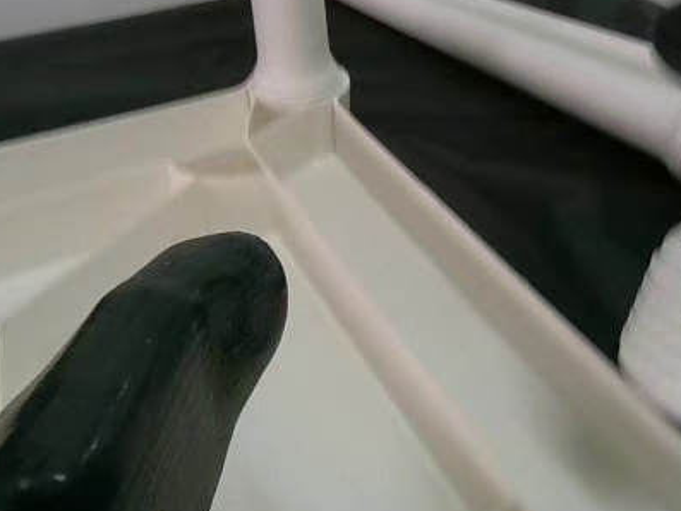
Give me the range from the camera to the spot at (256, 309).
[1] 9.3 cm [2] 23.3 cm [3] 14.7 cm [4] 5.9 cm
1
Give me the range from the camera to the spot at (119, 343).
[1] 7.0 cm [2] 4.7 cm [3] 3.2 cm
1
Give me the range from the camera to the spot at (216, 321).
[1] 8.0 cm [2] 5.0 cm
1
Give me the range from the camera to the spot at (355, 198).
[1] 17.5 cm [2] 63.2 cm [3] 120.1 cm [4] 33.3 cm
4
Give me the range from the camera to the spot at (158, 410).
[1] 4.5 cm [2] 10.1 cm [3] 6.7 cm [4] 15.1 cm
3
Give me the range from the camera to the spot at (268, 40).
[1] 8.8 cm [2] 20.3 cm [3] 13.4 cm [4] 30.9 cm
4
